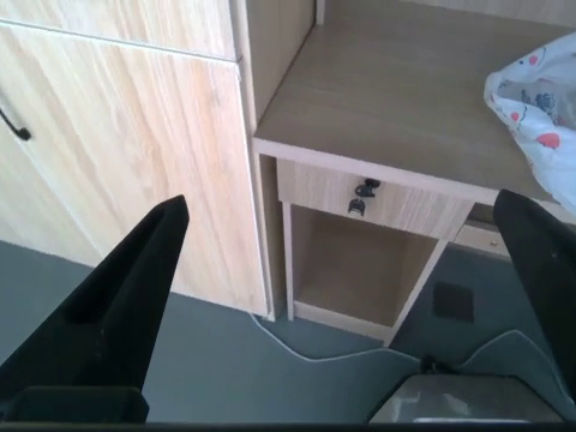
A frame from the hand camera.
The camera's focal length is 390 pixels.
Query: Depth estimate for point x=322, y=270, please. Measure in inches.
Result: ~42.3 inches
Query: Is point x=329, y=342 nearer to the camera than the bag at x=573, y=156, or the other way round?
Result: the bag at x=573, y=156
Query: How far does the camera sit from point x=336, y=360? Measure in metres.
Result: ~1.058 metres
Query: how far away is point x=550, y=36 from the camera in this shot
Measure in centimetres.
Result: ~70.5 centimetres
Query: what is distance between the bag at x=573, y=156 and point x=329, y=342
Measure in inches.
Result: ~31.9 inches
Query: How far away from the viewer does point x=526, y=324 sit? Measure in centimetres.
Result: ~107.1 centimetres
